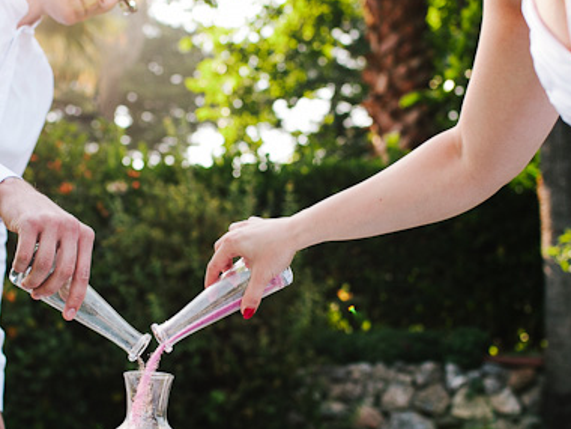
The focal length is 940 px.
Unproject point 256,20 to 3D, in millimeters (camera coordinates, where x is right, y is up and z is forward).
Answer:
(-405, 2676, 12938)

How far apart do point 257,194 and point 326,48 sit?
226 inches

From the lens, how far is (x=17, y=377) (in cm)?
591

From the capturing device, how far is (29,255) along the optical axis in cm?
177

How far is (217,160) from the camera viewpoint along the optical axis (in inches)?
284

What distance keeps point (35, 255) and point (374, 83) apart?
7.44m

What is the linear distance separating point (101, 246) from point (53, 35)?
634cm

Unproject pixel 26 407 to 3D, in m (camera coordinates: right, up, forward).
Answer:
(-1.64, -1.22, 5.93)

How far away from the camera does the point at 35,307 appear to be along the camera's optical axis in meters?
6.10

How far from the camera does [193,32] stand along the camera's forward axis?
29593 millimetres

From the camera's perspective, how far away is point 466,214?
7.45 meters

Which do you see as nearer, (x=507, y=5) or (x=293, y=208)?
(x=507, y=5)

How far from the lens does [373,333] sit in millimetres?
6849

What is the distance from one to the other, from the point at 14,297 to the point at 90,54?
8.44m

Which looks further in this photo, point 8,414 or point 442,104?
point 442,104

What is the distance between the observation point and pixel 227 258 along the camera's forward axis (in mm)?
1993

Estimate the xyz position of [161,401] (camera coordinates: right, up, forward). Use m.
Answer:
(-0.28, -0.42, 2.14)

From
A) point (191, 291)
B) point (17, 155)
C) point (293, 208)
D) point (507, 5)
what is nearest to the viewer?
point (507, 5)

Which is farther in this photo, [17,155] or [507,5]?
[17,155]

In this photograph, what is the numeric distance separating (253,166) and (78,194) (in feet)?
4.50

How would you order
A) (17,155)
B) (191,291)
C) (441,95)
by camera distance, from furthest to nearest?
(441,95) > (191,291) > (17,155)

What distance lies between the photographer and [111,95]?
2761cm

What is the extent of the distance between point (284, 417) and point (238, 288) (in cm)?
399
